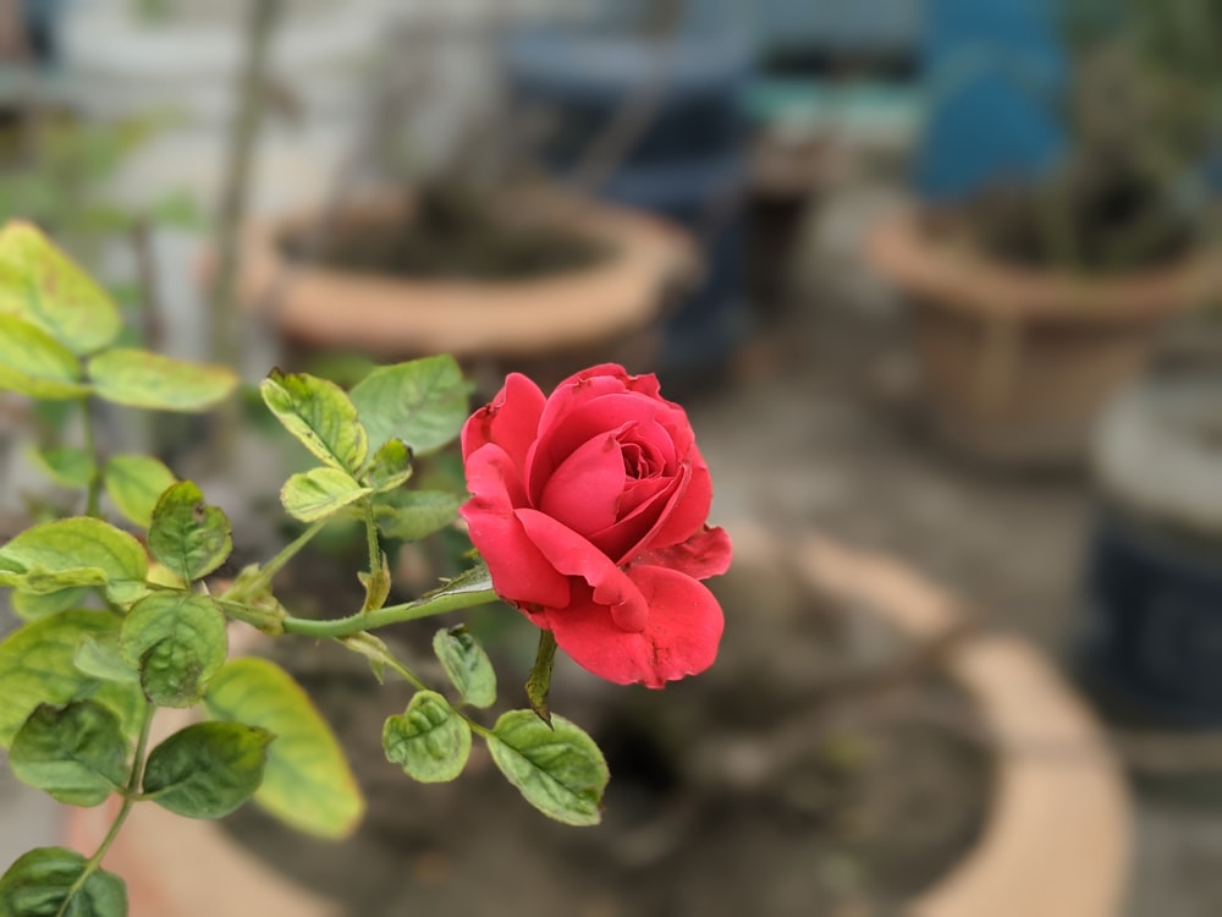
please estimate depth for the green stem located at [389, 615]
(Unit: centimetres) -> 43.4 centimetres.
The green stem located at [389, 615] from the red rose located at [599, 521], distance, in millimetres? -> 55 millimetres.
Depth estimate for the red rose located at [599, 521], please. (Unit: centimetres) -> 42.8 centimetres.
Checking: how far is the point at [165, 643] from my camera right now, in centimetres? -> 43.5 centimetres.
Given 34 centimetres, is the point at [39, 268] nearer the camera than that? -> No.
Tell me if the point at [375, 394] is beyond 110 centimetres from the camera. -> No.
